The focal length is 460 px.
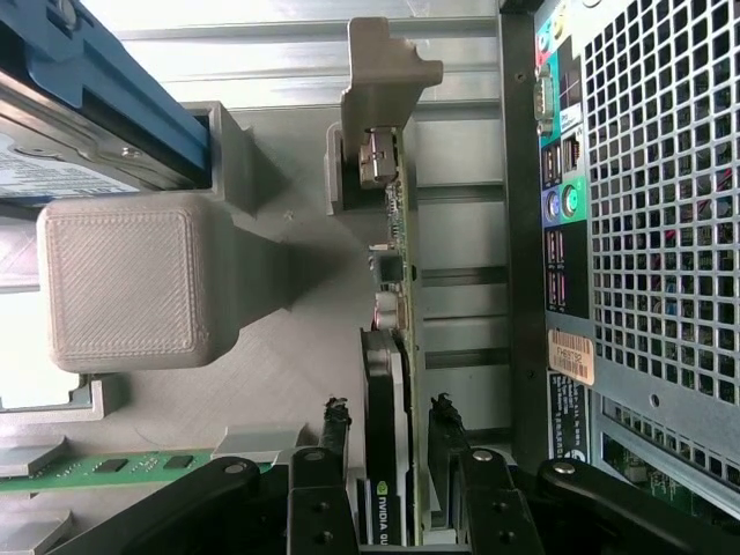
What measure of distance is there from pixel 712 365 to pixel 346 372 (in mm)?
143

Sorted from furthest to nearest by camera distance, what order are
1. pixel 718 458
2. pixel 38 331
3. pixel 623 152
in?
1. pixel 38 331
2. pixel 623 152
3. pixel 718 458

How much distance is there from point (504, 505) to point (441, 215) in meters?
0.155

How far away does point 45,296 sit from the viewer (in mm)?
73

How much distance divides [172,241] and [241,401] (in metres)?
0.157

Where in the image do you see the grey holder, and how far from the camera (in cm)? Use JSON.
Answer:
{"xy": [375, 69], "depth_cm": 9.0}

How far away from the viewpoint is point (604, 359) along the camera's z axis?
6.23 inches

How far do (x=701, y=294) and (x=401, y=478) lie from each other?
9.6 centimetres

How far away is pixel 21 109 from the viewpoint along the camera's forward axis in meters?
0.091

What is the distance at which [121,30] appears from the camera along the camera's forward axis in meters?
0.211

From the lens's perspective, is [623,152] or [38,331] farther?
[38,331]

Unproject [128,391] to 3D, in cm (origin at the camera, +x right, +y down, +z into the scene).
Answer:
(-11.2, 5.1, 21.0)

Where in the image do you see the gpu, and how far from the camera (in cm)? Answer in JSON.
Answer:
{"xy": [386, 348], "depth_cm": 14.1}

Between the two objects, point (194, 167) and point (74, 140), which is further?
point (194, 167)

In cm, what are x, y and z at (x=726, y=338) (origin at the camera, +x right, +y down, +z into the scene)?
(8.4, 1.3, 10.5)

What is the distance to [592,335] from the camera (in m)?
0.165

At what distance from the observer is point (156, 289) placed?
0.235ft

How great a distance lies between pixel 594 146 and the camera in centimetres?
15.7

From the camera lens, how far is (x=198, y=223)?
0.073 metres
